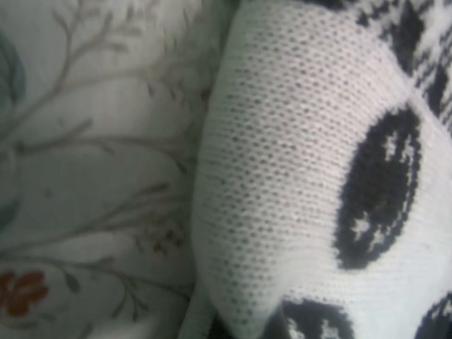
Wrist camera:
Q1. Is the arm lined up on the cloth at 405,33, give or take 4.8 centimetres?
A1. no

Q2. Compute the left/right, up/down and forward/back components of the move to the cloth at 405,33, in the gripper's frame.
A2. right by 5.8 centimetres; up by 8.1 centimetres; forward by 3.8 centimetres

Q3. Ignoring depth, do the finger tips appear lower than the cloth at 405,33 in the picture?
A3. yes

